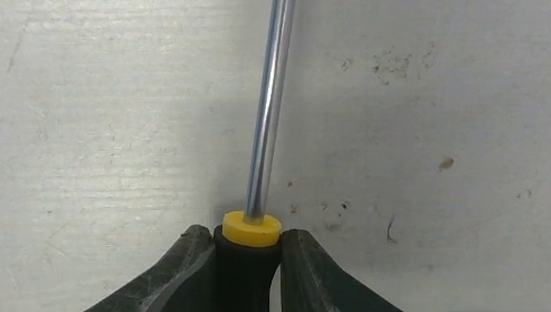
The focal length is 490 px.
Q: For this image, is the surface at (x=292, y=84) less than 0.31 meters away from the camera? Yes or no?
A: Yes.
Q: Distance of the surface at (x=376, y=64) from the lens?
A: 0.146 meters.
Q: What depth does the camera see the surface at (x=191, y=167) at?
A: 0.154 meters.
